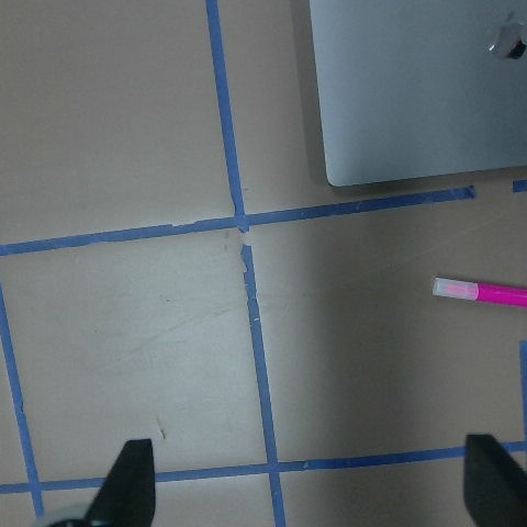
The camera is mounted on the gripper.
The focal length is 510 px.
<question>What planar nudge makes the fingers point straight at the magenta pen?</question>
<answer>Right by 7.3 inches and up by 0.1 inches.</answer>
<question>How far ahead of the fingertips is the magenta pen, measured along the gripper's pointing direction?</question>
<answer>11.2 inches.</answer>
